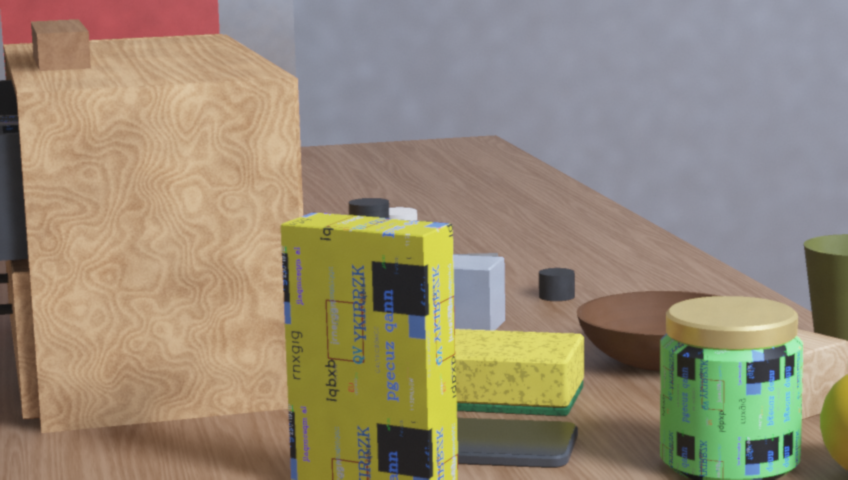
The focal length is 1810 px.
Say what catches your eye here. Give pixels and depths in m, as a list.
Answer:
- jar (731,389): 1.082 m
- cap (556,284): 1.555 m

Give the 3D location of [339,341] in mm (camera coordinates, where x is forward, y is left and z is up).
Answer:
(1083, 51, -61)

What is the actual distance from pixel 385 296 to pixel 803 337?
0.341 meters

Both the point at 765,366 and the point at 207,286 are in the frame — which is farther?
the point at 207,286

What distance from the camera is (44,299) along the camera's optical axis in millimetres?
1217

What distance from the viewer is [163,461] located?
1170mm

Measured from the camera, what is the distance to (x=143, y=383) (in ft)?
4.086

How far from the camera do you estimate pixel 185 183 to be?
1.225m

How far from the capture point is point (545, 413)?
4.077 ft

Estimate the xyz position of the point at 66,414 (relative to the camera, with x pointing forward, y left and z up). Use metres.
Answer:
(1.236, 0.245, -0.119)

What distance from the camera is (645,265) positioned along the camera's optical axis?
168.5 cm

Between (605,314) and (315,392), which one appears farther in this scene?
(605,314)

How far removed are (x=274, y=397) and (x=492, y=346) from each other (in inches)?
6.20

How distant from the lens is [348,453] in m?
1.096

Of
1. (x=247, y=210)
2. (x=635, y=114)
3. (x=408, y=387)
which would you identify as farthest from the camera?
(x=635, y=114)

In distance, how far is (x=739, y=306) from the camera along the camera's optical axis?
1126 mm

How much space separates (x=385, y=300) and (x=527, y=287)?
0.561 meters

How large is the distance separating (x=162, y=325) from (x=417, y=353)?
0.252 m
